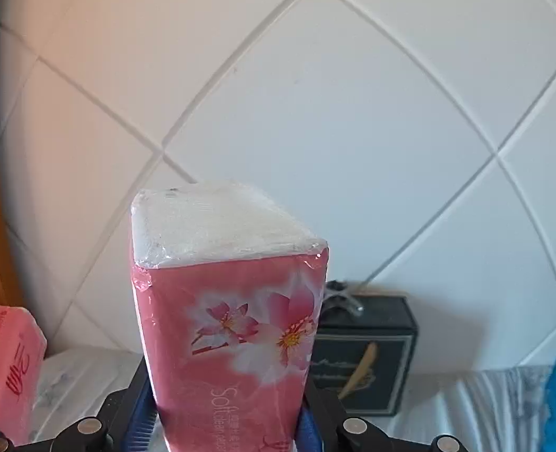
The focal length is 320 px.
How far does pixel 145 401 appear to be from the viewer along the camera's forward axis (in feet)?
0.260

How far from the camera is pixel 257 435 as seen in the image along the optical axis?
0.086 meters

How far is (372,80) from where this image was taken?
1.435 feet

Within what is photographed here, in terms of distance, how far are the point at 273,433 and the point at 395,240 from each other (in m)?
0.450

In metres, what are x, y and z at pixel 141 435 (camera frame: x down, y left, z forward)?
(0.058, 0.037, 0.070)

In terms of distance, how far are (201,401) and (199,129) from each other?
15.68 inches

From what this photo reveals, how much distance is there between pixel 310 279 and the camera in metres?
0.075

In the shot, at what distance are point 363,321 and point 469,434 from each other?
0.279 metres

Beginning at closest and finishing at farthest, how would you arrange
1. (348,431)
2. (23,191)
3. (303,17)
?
(348,431), (303,17), (23,191)

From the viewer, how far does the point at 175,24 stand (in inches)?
15.22

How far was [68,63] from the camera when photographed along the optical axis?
1.336ft

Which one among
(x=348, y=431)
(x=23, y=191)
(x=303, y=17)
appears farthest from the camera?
(x=23, y=191)

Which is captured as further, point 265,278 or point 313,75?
point 313,75

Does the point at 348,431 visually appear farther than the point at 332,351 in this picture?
No

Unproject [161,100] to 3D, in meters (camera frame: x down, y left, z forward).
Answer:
(-0.183, 0.156, 0.414)

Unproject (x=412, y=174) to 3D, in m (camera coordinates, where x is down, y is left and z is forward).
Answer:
(-0.085, -0.212, 0.475)

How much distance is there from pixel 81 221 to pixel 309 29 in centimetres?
48.8

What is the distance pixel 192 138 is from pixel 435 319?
511 mm

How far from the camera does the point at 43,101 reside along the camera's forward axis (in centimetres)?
44.8

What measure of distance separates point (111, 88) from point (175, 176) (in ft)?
0.574

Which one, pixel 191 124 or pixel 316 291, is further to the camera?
pixel 191 124

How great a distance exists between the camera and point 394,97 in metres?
0.447

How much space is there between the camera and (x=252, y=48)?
1.329 ft
